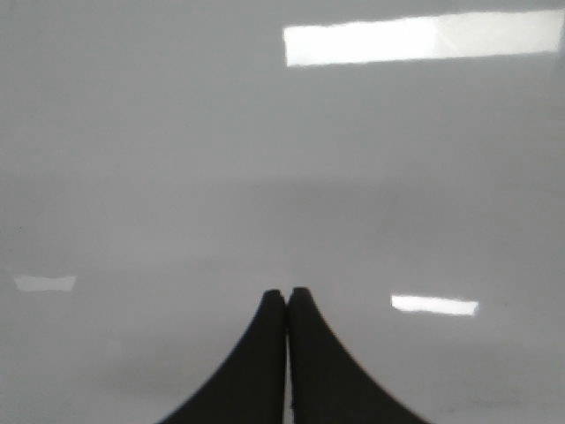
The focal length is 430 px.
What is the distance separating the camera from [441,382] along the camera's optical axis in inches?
6.80

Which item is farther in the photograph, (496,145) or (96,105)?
(96,105)

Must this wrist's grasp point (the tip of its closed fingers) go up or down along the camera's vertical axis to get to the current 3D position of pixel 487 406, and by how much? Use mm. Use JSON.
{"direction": "down", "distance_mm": 47}

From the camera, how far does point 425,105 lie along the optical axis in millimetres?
185

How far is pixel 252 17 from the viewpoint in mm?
203

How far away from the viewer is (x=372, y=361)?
0.584ft

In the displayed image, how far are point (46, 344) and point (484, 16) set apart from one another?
24.5 cm

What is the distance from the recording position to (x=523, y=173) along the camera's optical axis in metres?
0.175

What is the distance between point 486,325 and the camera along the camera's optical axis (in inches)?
6.77

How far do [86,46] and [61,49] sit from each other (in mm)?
14

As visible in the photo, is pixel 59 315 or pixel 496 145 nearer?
pixel 496 145

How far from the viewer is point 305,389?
0.229 ft

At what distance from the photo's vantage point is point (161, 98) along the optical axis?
0.683 feet

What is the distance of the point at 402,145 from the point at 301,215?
0.053 m

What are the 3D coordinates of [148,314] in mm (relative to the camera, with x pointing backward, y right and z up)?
(-198, -62, -51)

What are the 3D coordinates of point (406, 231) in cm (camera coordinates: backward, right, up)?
(-18.1, 5.0, -1.2)

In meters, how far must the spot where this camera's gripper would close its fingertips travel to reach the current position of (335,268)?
0.071

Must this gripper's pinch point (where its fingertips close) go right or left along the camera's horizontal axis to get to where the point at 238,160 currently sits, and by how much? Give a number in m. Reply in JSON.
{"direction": "left", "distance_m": 0.022}

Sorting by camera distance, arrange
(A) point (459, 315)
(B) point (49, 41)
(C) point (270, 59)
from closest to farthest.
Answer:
(A) point (459, 315)
(C) point (270, 59)
(B) point (49, 41)

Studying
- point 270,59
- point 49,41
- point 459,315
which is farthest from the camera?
point 49,41

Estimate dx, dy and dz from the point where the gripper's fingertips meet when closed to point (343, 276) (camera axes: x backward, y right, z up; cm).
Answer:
(-6.7, 2.4, 0.1)

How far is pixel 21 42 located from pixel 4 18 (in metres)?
0.019

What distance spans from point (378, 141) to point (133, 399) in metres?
0.157

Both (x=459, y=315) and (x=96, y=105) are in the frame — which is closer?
(x=459, y=315)

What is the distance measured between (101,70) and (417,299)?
0.601 feet

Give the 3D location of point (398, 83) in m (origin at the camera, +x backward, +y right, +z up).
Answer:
(-0.188, 0.049, 0.052)

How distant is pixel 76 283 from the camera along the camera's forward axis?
0.206 metres
